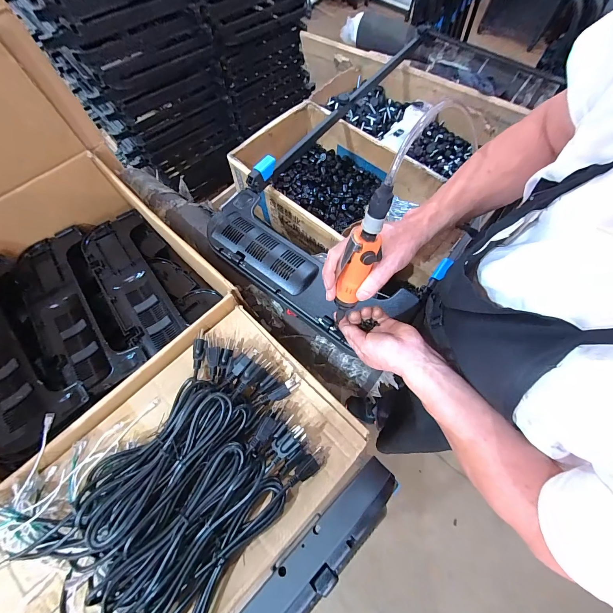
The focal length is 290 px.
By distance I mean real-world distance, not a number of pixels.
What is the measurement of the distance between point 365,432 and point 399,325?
183 mm

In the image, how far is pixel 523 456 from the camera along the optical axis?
34.8 cm

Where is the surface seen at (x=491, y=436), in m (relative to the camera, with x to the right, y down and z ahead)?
(0.232, 0.162, 0.362)

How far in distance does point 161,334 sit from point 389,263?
52.3cm

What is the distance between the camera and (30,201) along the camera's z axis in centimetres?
71.4

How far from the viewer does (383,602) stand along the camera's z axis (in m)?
1.14

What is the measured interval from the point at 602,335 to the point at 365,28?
1268mm

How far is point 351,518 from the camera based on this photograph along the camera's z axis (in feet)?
1.05

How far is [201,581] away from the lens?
0.39 metres

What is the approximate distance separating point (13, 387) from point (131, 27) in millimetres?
1322

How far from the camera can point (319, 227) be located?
709 mm

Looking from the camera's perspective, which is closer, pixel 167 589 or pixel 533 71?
pixel 167 589

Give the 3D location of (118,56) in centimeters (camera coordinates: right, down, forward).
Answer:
(-73.8, -98.6, 114.2)

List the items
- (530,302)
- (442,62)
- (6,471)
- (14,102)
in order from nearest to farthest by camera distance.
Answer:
1. (530,302)
2. (6,471)
3. (14,102)
4. (442,62)

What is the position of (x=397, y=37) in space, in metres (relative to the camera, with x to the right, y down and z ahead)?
(0.327, -0.963, 1.033)

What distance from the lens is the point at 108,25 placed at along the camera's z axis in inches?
41.57

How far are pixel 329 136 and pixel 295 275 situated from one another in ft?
1.91

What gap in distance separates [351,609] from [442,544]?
431mm

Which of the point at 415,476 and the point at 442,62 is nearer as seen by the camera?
the point at 442,62

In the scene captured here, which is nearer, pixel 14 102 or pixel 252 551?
pixel 252 551

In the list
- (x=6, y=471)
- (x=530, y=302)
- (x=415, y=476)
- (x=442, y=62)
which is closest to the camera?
(x=530, y=302)

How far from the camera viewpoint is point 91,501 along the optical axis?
0.40 meters

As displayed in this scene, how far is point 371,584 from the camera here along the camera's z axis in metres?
1.15
